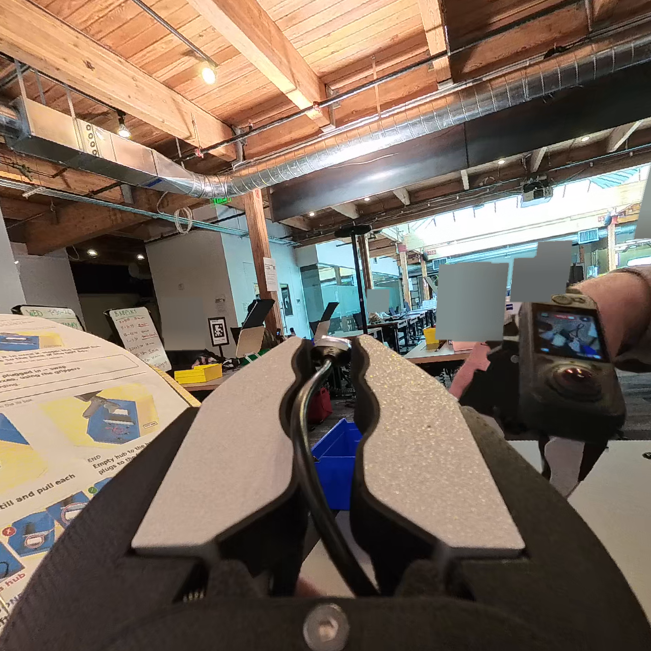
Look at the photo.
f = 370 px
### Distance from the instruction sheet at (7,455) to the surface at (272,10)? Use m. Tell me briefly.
Approximately 3.90 m.

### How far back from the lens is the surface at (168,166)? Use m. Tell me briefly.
Around 4.11 m.

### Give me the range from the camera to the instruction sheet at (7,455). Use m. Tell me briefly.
About 0.26 m from the camera.

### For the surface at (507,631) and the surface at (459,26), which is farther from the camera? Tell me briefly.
The surface at (459,26), I'd say.

